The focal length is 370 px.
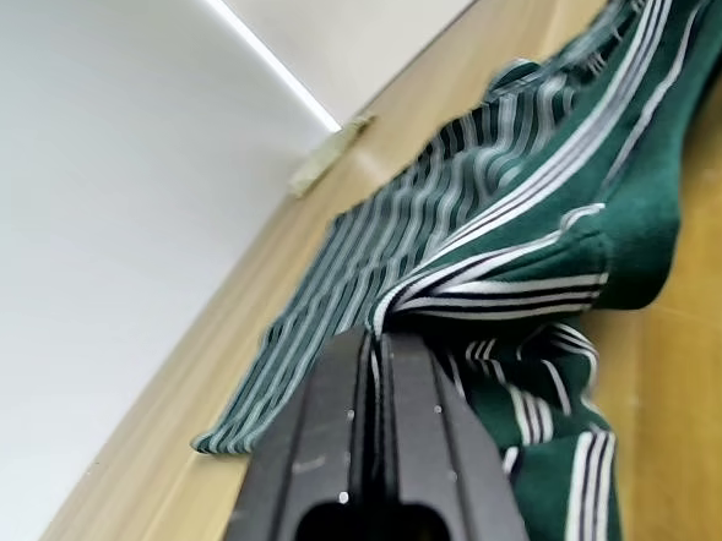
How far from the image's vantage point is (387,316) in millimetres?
81

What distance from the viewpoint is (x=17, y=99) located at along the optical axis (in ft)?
2.063

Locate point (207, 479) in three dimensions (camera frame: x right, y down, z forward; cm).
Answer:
(-10.9, 14.9, 26.1)

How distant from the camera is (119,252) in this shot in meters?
0.668

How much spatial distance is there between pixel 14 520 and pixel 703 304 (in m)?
0.744

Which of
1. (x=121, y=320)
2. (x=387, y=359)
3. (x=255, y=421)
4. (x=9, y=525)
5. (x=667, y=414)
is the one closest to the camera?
(x=387, y=359)

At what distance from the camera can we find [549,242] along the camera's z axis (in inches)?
3.05

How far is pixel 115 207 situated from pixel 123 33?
0.365 metres

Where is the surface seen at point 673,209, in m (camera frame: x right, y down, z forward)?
(0.072, -0.014, 0.085)

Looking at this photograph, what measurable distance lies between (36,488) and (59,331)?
0.223 m

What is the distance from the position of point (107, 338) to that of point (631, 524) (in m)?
0.719

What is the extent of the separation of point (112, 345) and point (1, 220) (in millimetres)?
245

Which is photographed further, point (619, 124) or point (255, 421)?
point (255, 421)

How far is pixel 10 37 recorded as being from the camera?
2.097 ft

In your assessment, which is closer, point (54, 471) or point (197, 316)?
point (54, 471)

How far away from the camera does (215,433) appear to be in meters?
0.269

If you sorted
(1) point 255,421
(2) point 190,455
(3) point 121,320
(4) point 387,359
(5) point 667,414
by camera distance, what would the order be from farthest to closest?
1. (3) point 121,320
2. (2) point 190,455
3. (1) point 255,421
4. (5) point 667,414
5. (4) point 387,359

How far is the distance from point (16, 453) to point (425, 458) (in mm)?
696

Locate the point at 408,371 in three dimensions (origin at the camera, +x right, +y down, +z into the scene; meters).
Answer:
(0.008, 0.018, 0.064)

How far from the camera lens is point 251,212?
2.775 ft

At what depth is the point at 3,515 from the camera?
0.467m

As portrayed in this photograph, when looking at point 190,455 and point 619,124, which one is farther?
point 190,455

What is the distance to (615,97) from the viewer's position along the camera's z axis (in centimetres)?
12.0
